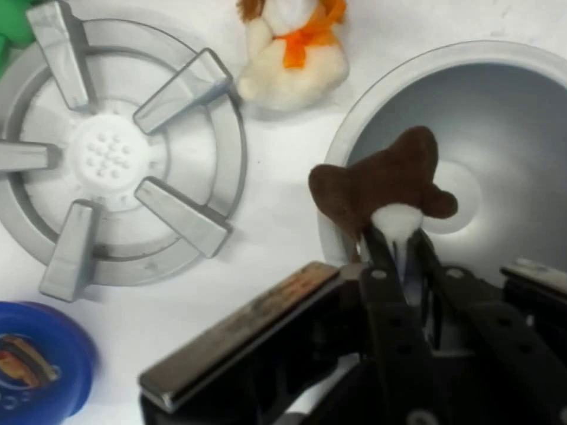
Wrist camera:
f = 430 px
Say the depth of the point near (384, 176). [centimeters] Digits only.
17.1
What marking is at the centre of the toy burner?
A cluster of small round dots
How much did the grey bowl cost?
The photo can't show what the grey bowl cost.
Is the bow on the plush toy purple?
No, the bow on the plush toy is orange.
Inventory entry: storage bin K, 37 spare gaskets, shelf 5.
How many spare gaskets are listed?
The entry lists 37 spare gaskets.
